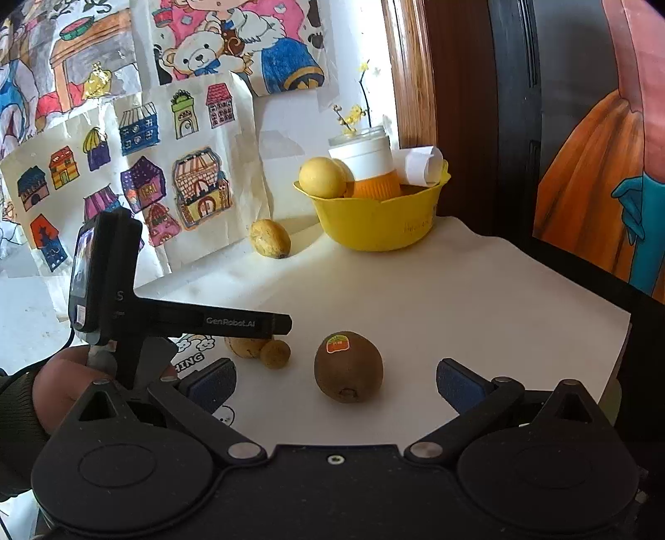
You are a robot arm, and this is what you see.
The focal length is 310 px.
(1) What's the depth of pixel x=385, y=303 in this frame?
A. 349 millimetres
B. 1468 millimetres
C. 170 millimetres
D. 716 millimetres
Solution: A. 349 millimetres
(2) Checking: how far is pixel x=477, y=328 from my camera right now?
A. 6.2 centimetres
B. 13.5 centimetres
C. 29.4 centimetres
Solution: C. 29.4 centimetres
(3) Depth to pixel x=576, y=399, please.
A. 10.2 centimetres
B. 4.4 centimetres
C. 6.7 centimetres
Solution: C. 6.7 centimetres
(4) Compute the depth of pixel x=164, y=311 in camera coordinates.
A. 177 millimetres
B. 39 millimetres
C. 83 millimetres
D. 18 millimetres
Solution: A. 177 millimetres
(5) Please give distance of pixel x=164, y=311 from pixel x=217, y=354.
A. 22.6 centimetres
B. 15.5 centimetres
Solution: B. 15.5 centimetres
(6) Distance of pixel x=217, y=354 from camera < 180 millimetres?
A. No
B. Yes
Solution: A. No
